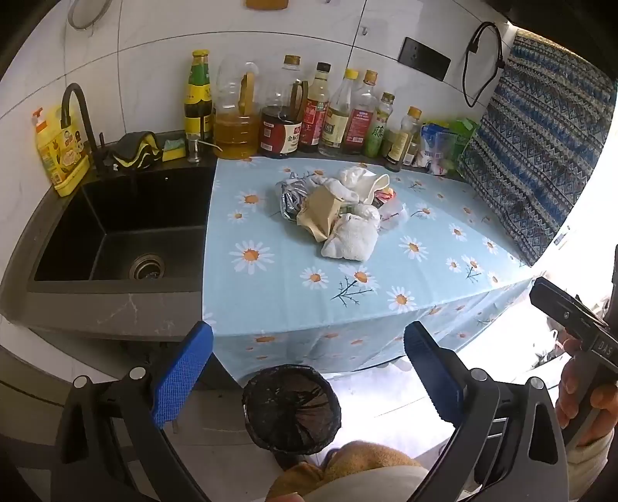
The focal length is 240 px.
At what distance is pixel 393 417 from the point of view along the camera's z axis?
38.44 inches

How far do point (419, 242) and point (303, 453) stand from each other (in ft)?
1.836

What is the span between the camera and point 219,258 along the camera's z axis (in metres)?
0.344

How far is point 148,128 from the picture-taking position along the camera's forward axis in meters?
0.470

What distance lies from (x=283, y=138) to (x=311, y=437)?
77.1 centimetres

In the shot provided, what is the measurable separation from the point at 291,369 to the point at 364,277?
0.348 metres

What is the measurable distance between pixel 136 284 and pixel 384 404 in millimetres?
1207

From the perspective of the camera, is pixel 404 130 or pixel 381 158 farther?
pixel 381 158

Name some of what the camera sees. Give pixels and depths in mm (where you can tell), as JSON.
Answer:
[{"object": "flattened tan paper cup", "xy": [321, 211], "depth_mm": 362}, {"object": "black tap", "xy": [89, 127]}, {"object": "yellow detergent bottle", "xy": [62, 150]}, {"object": "crumpled white paper towel", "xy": [353, 235], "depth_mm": 365}, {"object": "black bag", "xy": [291, 409], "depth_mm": 617}, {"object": "black sink", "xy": [128, 228], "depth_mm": 540}]

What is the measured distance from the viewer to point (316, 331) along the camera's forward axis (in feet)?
1.072

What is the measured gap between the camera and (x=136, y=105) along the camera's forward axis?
40.2cm

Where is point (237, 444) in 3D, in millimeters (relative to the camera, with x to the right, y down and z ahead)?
(-321, 821, 778)

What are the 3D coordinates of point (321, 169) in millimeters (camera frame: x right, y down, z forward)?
(29, -216, 555)

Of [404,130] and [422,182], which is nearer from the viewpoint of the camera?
[404,130]

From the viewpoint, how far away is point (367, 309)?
0.341 m

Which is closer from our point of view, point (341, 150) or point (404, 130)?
point (404, 130)

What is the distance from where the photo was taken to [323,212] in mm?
359

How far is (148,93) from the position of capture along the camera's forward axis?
39.1cm
